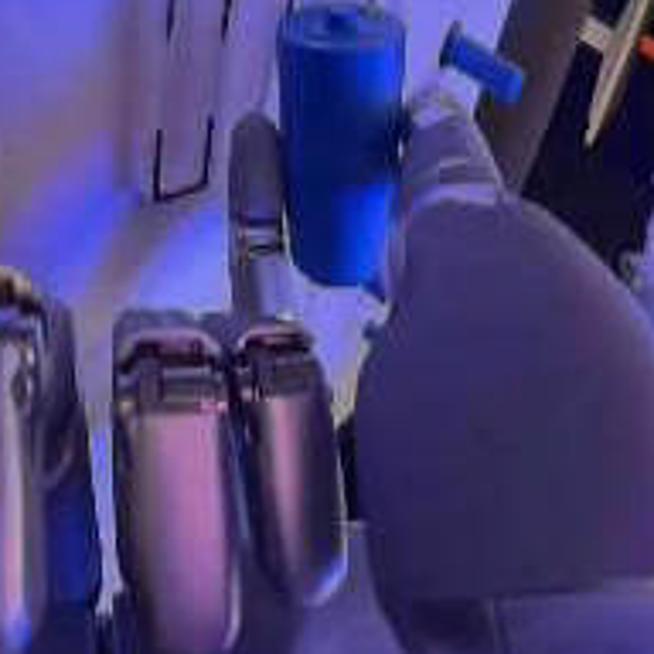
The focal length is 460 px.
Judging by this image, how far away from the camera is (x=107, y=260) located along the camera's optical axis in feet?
0.430

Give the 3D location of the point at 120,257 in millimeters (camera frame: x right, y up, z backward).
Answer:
(-64, 16, -135)

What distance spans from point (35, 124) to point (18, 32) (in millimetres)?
19

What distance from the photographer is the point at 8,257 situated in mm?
104

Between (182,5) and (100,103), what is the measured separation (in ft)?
0.097

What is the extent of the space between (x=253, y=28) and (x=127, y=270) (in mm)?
72

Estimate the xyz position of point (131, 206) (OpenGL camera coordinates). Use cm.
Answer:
(-5.9, 2.8, -12.9)

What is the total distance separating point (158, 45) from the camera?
109 millimetres

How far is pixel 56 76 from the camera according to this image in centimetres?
9.2

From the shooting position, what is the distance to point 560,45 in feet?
1.458

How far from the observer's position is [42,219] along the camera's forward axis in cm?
10.7

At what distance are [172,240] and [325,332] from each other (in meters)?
0.146

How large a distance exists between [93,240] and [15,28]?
5.5cm

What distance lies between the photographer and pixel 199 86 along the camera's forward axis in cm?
11.5

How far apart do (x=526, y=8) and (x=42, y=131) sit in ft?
1.148

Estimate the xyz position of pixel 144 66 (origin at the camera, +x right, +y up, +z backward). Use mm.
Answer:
(-49, 54, -109)

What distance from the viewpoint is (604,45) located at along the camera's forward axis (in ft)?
3.949

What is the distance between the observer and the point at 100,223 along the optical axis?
12.3 cm
